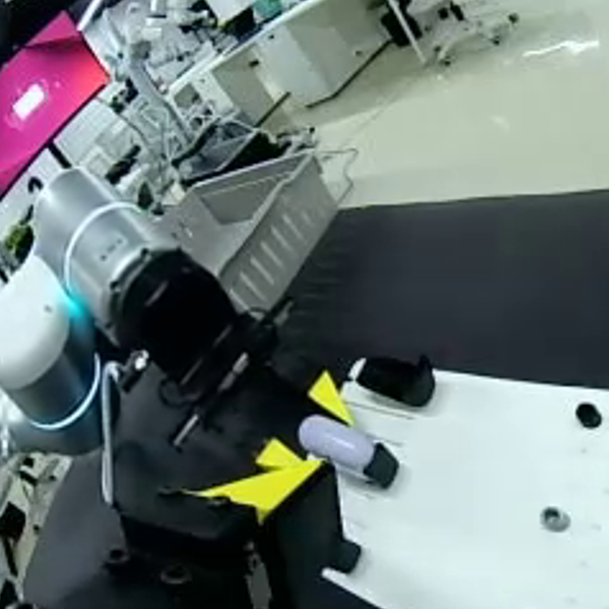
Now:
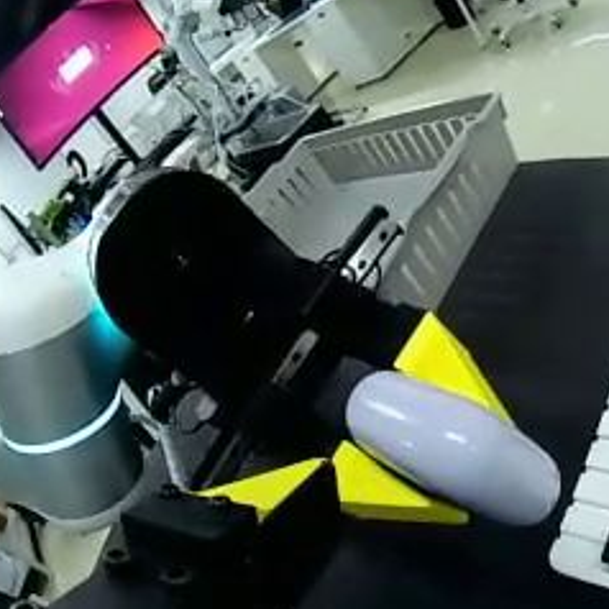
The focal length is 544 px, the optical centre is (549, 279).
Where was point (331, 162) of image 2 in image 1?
[218, 204]
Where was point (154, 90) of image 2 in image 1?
[118, 111]
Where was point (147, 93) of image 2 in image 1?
[110, 114]
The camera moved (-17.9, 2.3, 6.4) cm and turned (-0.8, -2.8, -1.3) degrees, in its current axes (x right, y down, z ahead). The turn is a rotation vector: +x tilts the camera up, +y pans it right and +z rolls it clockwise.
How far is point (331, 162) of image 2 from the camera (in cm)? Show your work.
In image 1: (218, 204)
Lens distortion: too large to triangulate
Depth by eye: about 66.0 cm
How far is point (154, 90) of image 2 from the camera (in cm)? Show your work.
In image 1: (118, 111)
Lens distortion: too large to triangulate
Depth by eye: about 401.2 cm
